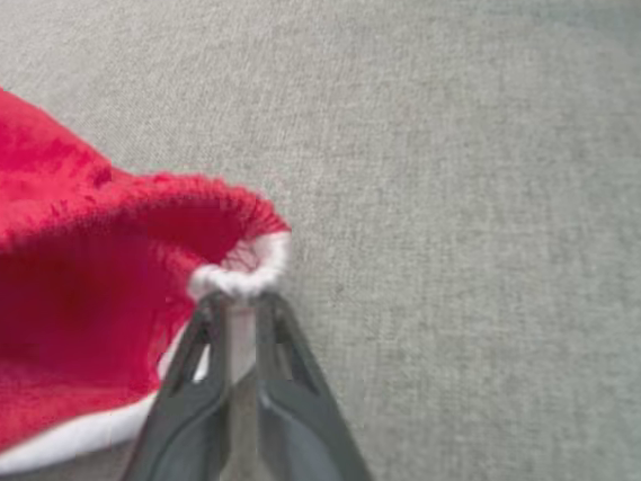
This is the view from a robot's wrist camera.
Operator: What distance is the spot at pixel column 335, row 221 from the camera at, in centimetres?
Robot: 13.1 centimetres.
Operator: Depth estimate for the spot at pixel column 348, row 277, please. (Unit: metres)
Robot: 0.119 metres.
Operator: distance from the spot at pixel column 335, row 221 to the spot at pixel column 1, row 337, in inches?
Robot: 3.0 inches.
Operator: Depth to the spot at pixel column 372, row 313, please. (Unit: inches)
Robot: 4.4 inches.
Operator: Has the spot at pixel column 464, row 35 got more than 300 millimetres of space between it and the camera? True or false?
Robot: False.
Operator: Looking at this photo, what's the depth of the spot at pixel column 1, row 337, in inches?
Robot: 3.8 inches.
